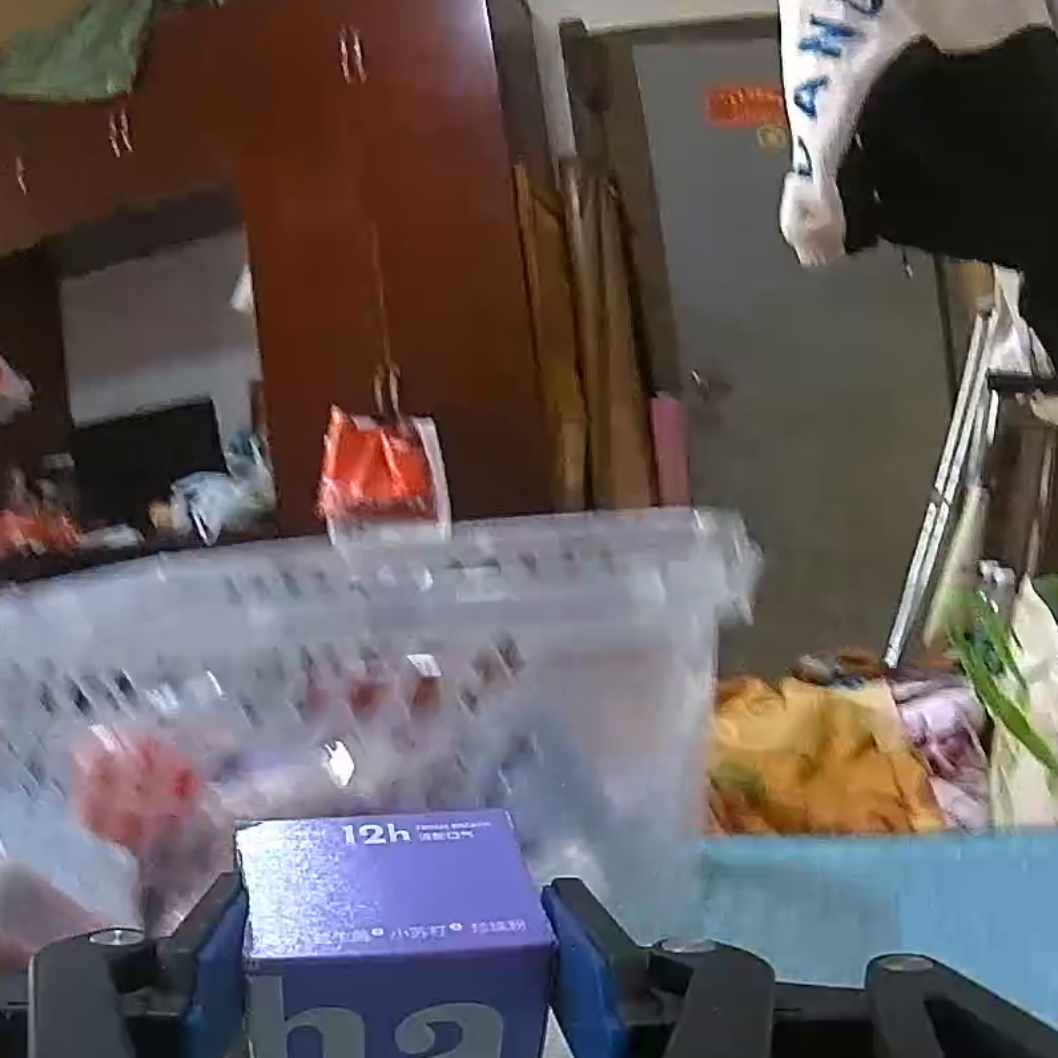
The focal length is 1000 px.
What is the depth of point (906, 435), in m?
2.380
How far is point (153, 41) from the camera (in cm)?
251.3
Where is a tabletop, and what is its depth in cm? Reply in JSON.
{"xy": [1012, 970], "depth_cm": 24.2}
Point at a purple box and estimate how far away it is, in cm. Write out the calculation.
Position in the image: (394, 966)
Edges: (246, 976), (551, 961)
Size in pixels = √((551 - 246)² + (976 - 961)²) = 305 px
Actual size ≈ 3.8 cm
Distance = focal length × actual size / size in pixels = 1000 × 3.8 / 305 = 12.5 cm
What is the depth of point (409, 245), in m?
2.421
